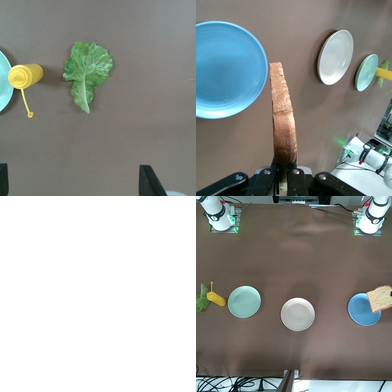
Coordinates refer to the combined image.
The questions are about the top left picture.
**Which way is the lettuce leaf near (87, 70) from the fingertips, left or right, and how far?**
0.007 meters right

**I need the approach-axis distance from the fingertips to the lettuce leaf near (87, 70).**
0.396 meters

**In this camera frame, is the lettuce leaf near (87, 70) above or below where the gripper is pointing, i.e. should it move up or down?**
up

